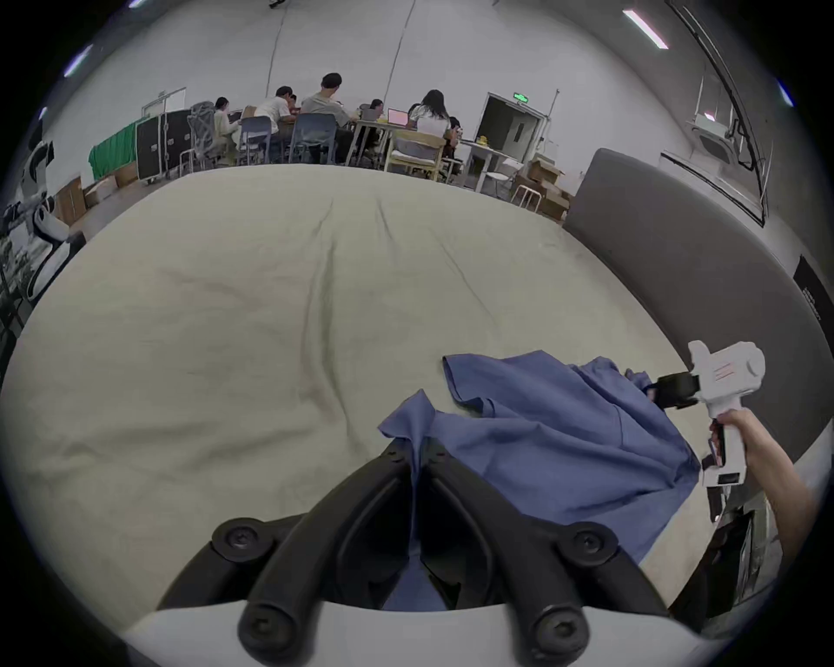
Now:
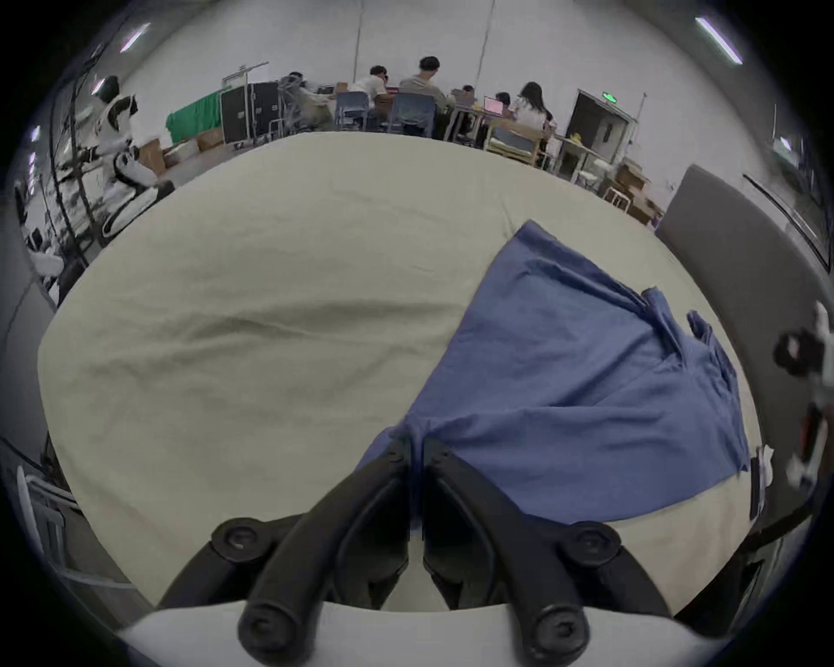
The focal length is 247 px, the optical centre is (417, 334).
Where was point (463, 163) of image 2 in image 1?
[322, 190]
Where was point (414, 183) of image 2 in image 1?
[239, 237]
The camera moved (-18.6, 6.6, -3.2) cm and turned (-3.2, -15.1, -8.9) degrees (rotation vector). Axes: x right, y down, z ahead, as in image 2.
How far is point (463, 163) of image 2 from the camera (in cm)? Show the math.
Match in image 1: (322, 190)
Lens distortion: too large to triangulate
Depth by eye: about 64.5 cm
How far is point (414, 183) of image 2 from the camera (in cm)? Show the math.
Match in image 1: (239, 237)
Lens distortion: too large to triangulate
Depth by eye: about 44.5 cm
